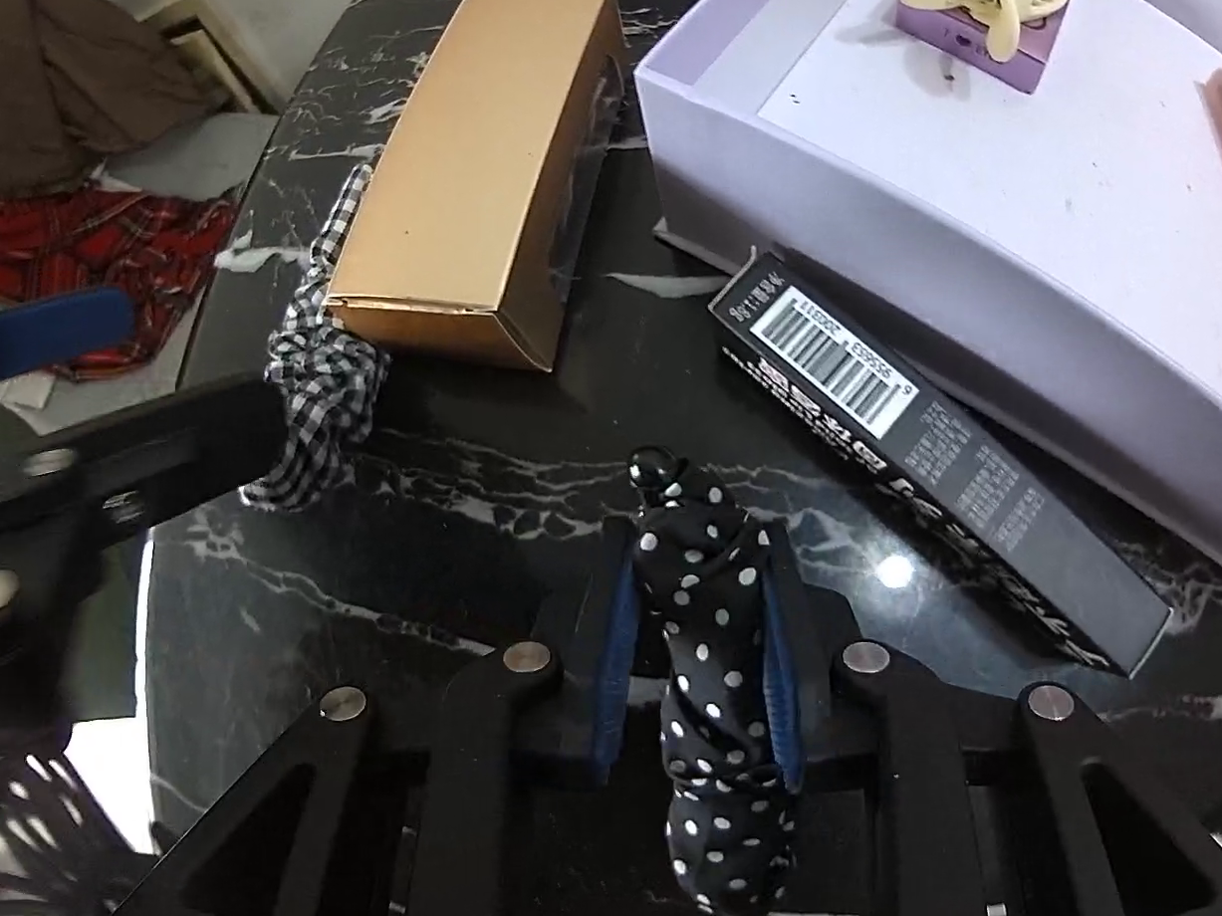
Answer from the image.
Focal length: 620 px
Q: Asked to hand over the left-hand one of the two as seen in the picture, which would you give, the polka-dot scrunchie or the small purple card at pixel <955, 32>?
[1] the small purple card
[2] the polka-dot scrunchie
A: [2]
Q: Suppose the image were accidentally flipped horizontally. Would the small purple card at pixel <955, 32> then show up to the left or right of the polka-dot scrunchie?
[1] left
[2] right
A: [1]
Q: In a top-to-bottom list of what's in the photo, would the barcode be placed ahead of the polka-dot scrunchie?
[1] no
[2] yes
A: [2]
